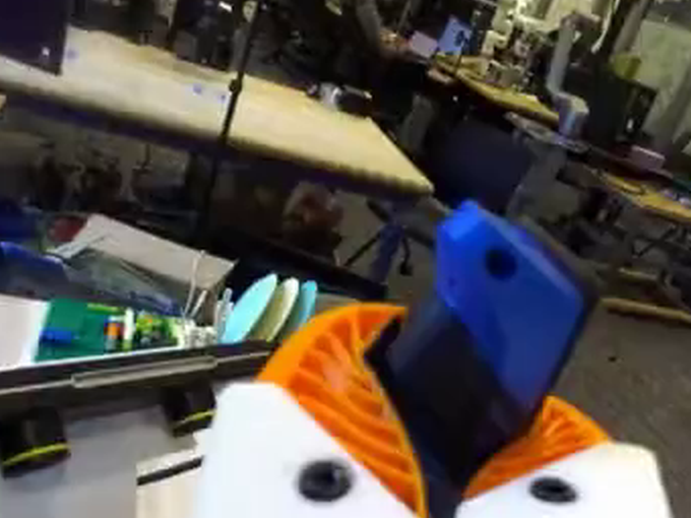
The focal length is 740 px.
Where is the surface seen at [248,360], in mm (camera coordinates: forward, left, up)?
(304, 38, -41)

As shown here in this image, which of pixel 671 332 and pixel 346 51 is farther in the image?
pixel 346 51

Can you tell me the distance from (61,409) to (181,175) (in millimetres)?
3035

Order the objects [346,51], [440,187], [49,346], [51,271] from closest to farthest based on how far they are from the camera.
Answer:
[49,346], [51,271], [440,187], [346,51]

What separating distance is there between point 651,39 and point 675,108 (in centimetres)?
61.1

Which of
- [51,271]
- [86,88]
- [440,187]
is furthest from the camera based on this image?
[440,187]

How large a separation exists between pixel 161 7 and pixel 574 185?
2754 millimetres

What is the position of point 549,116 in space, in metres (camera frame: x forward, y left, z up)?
(4.458, -1.244, 0.867)

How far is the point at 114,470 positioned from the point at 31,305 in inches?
26.28

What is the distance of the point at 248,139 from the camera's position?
2239 millimetres

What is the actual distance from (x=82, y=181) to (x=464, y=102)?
296.3 centimetres

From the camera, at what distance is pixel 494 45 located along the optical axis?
557.6 centimetres

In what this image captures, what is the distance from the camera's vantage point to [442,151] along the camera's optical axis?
355.8 cm

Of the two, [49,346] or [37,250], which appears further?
[37,250]

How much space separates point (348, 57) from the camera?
19.452ft

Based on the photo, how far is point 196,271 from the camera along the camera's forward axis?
120.4cm

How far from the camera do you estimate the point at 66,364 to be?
247 mm

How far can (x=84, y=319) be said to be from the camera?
867 mm

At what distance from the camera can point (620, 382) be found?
3.528 metres

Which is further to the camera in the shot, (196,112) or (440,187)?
(440,187)

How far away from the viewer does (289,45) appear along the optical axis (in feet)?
20.261

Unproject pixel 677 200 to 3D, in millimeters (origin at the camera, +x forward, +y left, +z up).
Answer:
(4823, -2233, 400)

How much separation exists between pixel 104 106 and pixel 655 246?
422.3 centimetres
